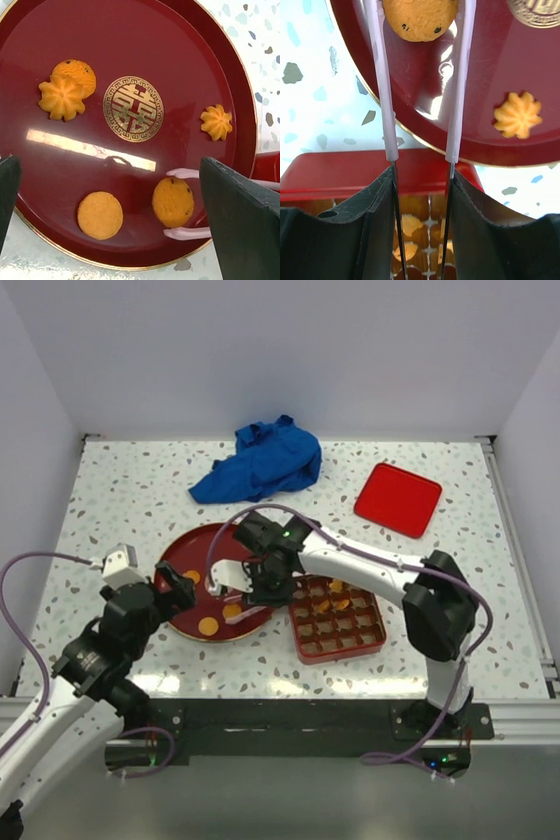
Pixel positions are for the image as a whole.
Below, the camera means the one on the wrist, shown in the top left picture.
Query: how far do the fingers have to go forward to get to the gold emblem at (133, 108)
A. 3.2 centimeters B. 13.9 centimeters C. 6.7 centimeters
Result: B
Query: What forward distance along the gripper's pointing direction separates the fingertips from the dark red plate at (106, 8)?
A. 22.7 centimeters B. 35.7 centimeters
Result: A
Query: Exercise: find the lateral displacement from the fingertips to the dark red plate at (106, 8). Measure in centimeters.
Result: Left by 1.3 centimeters
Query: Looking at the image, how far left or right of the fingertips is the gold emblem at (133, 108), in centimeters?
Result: Right by 1.7 centimeters
